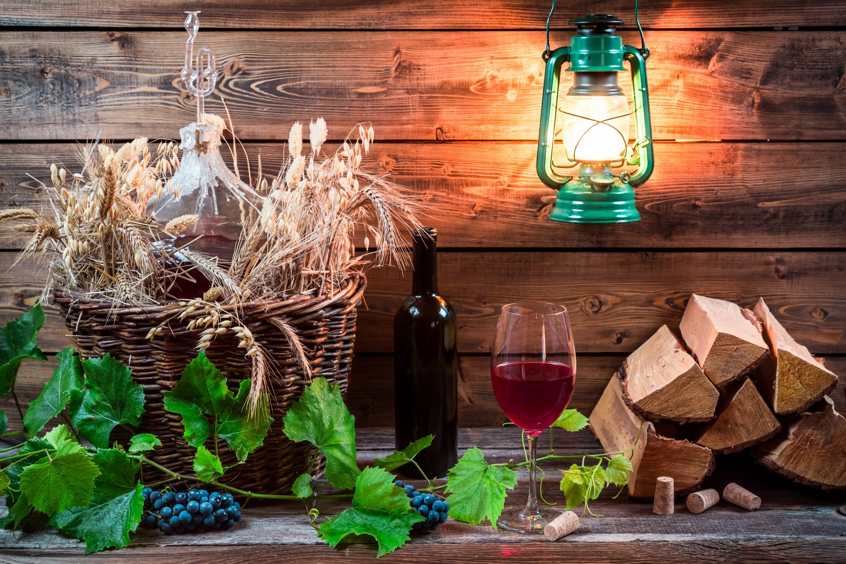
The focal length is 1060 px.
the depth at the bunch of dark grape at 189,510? 110.6 centimeters
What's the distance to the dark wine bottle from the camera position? 123.6 centimeters
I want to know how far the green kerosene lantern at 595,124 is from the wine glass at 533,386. 36.8 centimeters
